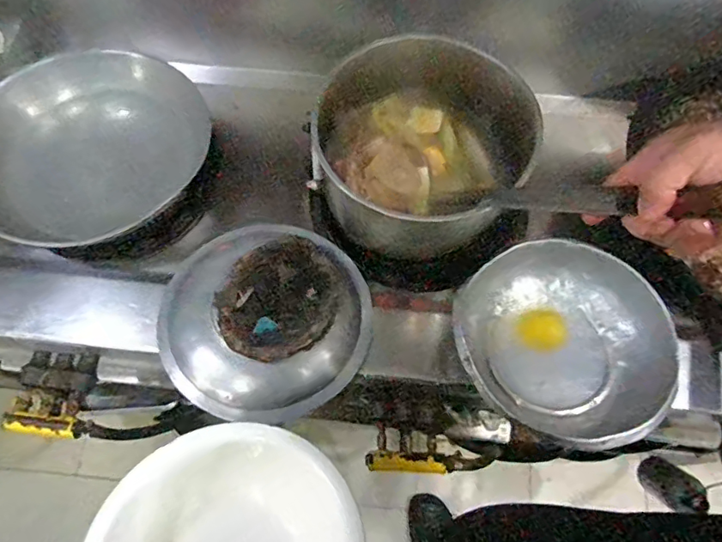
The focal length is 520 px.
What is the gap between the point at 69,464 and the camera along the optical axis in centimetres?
139.4

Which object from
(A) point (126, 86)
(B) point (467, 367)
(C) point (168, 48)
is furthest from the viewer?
(C) point (168, 48)

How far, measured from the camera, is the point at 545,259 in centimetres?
74.0

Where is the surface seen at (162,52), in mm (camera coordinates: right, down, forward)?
(-377, -413, 983)

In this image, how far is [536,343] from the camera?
2.381 ft

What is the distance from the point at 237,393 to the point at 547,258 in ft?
1.537

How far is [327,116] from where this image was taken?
0.678m

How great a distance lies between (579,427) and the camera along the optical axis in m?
0.643

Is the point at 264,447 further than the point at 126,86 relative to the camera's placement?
No

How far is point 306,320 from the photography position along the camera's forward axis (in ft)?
2.204

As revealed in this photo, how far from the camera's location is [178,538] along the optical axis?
0.510m

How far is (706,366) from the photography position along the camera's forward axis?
0.707 meters

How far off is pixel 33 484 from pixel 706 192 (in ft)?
5.318

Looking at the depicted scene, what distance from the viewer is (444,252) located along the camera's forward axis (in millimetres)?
685

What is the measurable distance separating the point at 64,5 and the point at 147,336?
602mm

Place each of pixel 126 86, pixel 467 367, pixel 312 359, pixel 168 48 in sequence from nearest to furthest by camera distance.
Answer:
pixel 467 367, pixel 312 359, pixel 126 86, pixel 168 48

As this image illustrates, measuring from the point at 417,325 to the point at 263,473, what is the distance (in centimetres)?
54.8

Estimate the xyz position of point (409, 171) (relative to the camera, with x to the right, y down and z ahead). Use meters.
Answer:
(0.063, -0.131, 0.693)

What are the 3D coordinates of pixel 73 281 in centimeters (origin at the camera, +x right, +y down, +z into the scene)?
(-43.1, 1.6, 76.1)

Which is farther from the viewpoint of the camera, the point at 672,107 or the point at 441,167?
the point at 672,107

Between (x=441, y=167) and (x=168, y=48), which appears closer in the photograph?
(x=441, y=167)

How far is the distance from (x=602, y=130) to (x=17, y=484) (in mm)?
1603

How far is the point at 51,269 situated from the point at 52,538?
0.970 m
